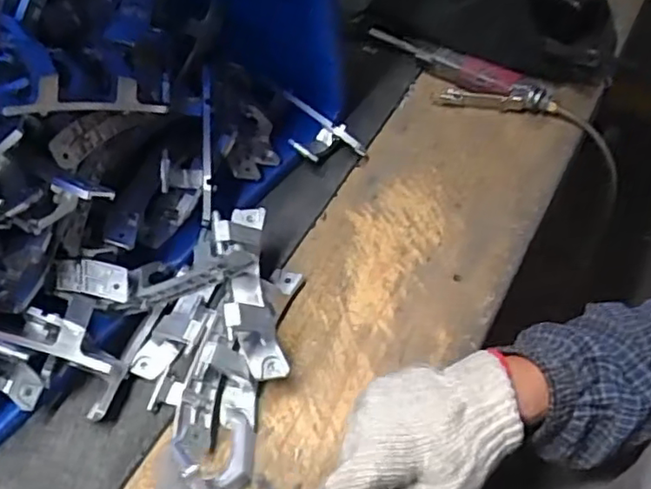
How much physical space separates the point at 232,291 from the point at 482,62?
388 millimetres

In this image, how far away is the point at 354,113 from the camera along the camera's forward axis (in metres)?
0.701

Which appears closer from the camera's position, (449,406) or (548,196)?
(449,406)

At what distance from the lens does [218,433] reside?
51.3 cm

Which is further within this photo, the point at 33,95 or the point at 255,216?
the point at 255,216

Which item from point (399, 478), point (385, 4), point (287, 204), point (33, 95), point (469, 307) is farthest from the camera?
point (385, 4)

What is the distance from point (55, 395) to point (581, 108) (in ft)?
1.950

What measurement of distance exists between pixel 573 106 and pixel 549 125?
3.5cm

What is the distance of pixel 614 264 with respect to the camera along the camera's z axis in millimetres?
1503

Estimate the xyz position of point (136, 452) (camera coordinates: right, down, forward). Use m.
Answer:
(-0.152, 0.166, 0.513)

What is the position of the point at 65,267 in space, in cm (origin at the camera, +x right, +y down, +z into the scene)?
(-21.8, 1.9, 53.9)

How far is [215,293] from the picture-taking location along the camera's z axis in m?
0.582

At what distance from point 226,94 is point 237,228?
219 millimetres

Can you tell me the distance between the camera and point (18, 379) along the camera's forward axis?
0.524 m

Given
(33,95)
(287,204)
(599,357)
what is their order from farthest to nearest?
(287,204) > (33,95) > (599,357)

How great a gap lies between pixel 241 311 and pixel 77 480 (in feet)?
0.622

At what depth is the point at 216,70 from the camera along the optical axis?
0.679 meters

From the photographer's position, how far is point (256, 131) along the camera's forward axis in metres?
0.670

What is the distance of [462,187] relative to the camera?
0.647 meters

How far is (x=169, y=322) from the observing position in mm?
544

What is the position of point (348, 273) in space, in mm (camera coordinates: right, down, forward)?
(21, 27, 602)

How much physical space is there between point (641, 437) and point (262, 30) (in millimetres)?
547

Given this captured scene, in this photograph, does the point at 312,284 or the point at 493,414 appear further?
the point at 312,284
